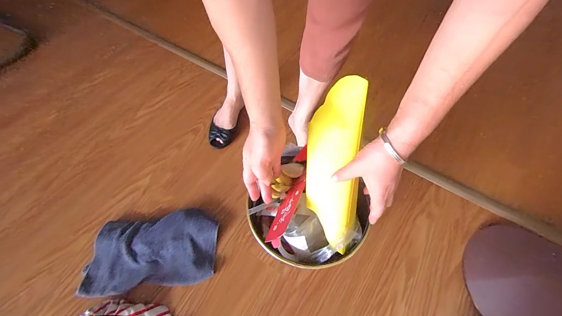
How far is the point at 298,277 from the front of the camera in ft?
1.86

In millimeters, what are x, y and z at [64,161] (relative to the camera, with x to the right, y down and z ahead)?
(-638, 10, 712)

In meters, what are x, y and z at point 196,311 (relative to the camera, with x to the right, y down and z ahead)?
(-0.188, 0.340, 0.534)

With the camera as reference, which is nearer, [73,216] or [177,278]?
[177,278]

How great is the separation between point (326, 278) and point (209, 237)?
0.30 m

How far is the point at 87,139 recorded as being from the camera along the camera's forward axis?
2.462ft

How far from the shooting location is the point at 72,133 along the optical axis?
0.77 m

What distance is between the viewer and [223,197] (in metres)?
0.66

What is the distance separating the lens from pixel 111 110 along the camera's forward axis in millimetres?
840

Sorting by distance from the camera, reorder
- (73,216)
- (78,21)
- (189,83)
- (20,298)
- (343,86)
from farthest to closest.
(78,21) → (189,83) → (73,216) → (20,298) → (343,86)

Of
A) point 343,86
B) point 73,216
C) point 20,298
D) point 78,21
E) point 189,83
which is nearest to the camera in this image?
point 343,86

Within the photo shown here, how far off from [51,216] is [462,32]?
910 millimetres

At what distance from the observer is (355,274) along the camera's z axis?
1.884 ft

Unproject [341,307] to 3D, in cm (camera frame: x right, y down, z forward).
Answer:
(13.6, 33.6, 54.0)

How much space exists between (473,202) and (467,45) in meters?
0.59

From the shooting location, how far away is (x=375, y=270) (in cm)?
57.7

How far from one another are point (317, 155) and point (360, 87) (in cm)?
12.3

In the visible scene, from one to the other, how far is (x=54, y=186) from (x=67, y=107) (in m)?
0.32

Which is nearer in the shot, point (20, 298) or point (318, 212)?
point (318, 212)

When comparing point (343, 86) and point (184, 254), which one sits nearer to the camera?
point (343, 86)

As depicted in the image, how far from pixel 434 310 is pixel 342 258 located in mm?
335

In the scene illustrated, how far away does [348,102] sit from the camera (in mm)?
373

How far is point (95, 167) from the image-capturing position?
705 mm
